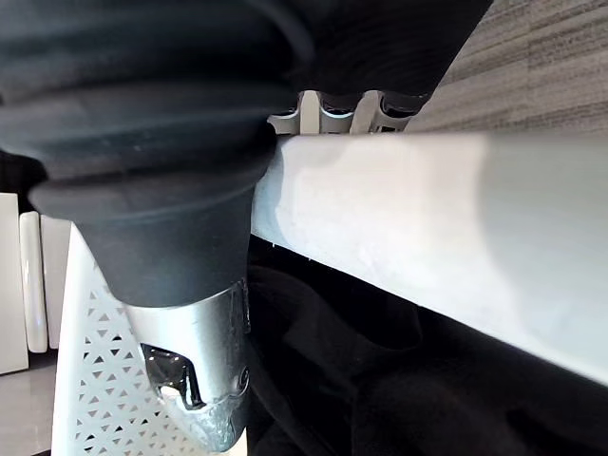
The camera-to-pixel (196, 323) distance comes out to 0.07 meters.
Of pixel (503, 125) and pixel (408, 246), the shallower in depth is pixel (408, 246).
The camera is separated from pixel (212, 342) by 0.08 meters.
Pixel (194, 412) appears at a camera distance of 0.08 meters.
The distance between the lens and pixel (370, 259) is 0.06 meters.
